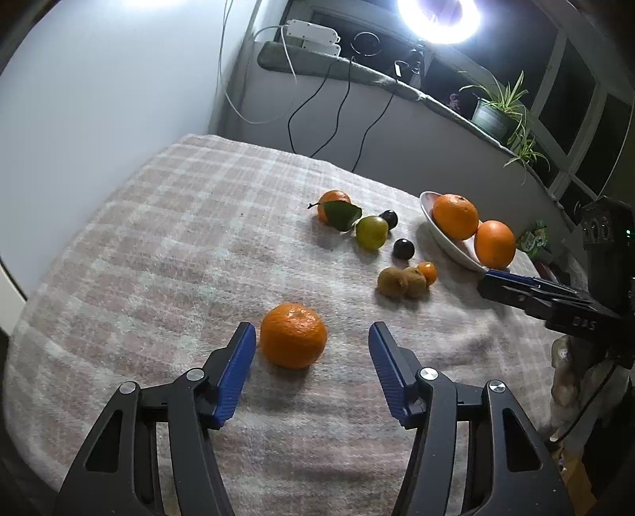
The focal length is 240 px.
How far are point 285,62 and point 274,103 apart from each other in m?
0.120

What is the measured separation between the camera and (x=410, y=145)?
1.954ft

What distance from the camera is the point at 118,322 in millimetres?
120

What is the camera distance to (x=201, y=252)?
0.600ft

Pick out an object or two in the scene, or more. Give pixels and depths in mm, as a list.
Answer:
- potted plant (496,111): 506 mm
- mandarin (293,335): 129 mm

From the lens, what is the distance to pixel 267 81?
48.5 centimetres

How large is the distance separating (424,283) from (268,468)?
19.7 cm

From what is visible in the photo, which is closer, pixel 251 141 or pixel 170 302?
pixel 170 302

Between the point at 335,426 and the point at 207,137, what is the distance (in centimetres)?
41.5

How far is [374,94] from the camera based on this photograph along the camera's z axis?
495 mm

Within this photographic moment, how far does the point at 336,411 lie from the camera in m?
0.129

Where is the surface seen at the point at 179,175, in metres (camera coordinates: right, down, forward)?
(-0.160, -0.106, 0.248)

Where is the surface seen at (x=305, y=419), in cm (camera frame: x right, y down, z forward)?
(-0.4, 9.0, 12.1)

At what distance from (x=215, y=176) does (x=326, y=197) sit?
0.137 meters

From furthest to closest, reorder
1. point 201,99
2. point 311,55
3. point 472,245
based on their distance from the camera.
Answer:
point 311,55 > point 201,99 > point 472,245

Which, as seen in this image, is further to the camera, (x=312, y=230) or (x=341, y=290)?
(x=312, y=230)

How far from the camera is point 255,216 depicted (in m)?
0.235

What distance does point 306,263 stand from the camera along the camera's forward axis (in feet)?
0.696
